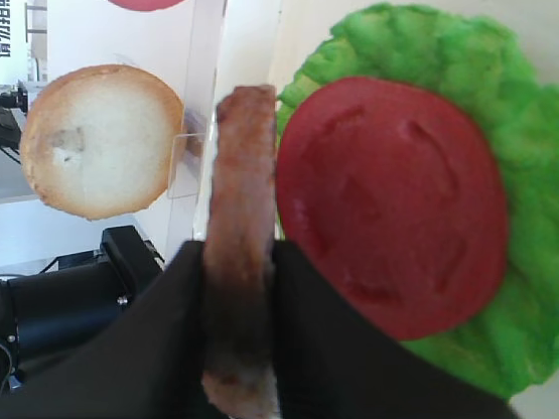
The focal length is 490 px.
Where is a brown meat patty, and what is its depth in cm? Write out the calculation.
Location: (242, 177)
Edges: (203, 253), (271, 253)
Size in the image = 271 − 203 = 68 px
Physical size ≈ 1.4 cm
Distance = focal length × physical size / size in the image = 490 × 1.4 / 68 = 10.1 cm
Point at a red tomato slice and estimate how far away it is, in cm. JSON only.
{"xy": [393, 207], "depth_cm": 14.6}
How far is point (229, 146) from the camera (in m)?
0.104
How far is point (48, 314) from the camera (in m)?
0.399
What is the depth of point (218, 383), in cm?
10.1
